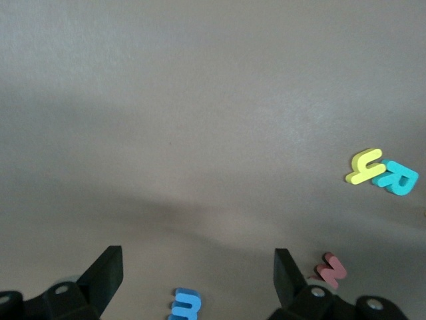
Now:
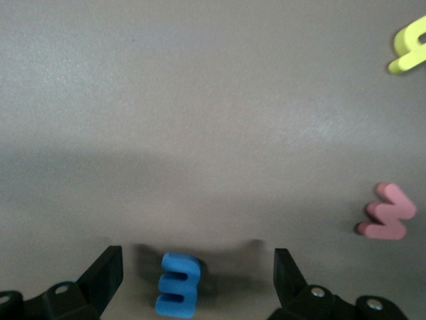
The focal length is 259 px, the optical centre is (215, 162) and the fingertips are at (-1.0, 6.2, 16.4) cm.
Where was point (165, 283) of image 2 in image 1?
[175, 309]
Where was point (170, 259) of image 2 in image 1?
[179, 293]
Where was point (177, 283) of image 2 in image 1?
[184, 309]
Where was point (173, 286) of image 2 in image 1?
[181, 311]
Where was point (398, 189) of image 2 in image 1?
[338, 260]
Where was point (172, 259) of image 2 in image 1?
[181, 294]
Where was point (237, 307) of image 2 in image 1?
out of view
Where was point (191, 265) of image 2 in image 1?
[195, 298]
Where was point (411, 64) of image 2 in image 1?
[359, 181]
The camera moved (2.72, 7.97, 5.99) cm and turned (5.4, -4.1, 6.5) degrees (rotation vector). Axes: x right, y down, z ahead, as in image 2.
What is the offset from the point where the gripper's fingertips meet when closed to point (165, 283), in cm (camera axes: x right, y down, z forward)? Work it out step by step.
Match in image 1: (175, 309)
Lens distortion: small
Corrected for the turn = (175, 309) rotated by (-5.4, 4.1, -6.5) degrees = (211, 345)
Parallax in y = 345 − 283 = 62 px
Pixels from centre = 345 − 162 = 183 px
Depth = (focal length × move down − pixels from centre × move ahead) ÷ parallax = (259 × 7.97 − 183 × 5.99) ÷ 62 = (2064.23 − 1096.17) ÷ 62 = 968.06 ÷ 62 = 15.6 cm
Right of the camera = (x − centre x) × depth ÷ focal length = (165 − 215) × 15.6 ÷ 259 = -3.0 cm
Down from the camera = (y − centre y) × depth ÷ focal length = (283 − 162) × 15.6 ÷ 259 = 7.3 cm
Offset = (right, down, depth) − fingertips = (-3.0, 7.3, 15.6) − (-1.0, 6.2, 16.4) = (-2.0, 1.1, -0.8) cm
Between the fingers? yes
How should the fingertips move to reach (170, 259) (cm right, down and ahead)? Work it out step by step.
Match in image 1: (179, 293)
Lens distortion: small
Corrected for the turn = (179, 293) rotated by (-5.4, 4.1, -6.5) degrees = (213, 327)
Parallax in y = 327 − 259 = 68 px
Pixels from centre = 327 − 162 = 165 px
Depth = (focal length × move down − pixels from centre × move ahead) ÷ parallax = (259 × 7.97 − 165 × 5.99) ÷ 68 = (2064.23 − 988.35) ÷ 68 = 1075.88 ÷ 68 = 15.8 cm
Right of the camera = (x − centre x) × depth ÷ focal length = (170 − 215) × 15.8 ÷ 259 = -2.7 cm
Down from the camera = (y − centre y) × depth ÷ focal length = (259 − 162) × 15.8 ÷ 259 = 5.9 cm
Offset = (right, down, depth) − fingertips = (-2.7, 5.9, 15.8) − (-1.0, 6.2, 16.4) = (-1.7, -0.3, -0.6) cm
Between the fingers? yes
